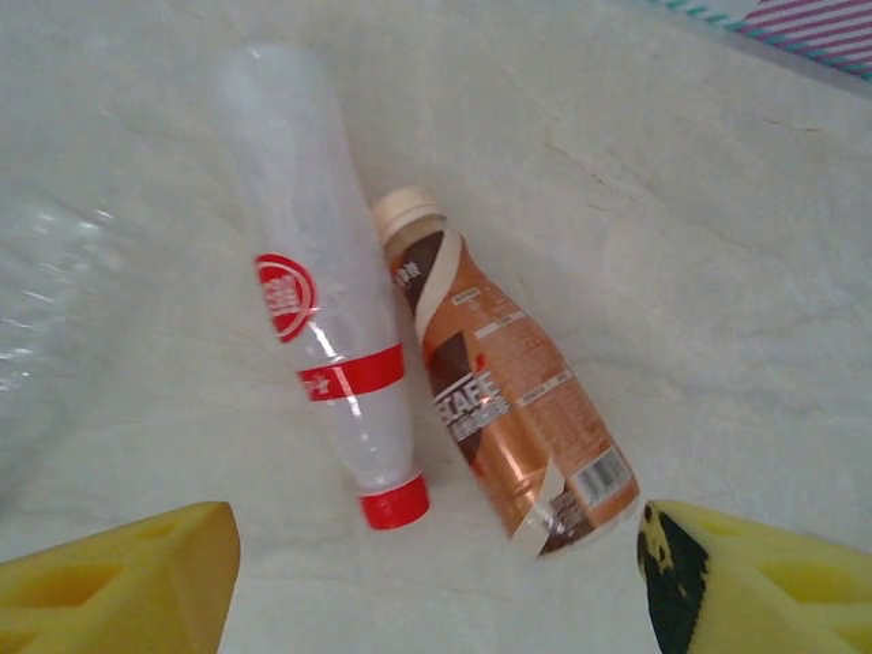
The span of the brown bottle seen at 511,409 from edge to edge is 2.1 inches.
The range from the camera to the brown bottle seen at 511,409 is 8.0 inches.
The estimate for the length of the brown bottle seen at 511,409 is 6.4 inches.
